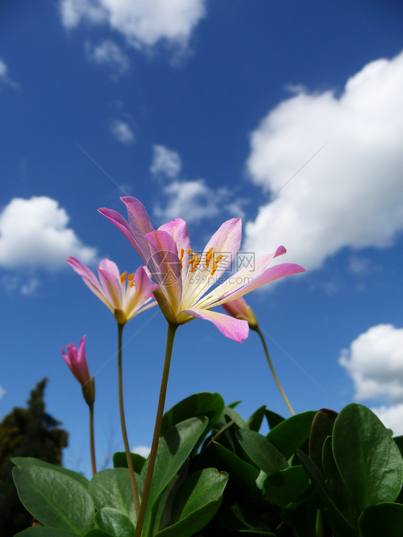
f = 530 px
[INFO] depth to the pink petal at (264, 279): 4.7 in
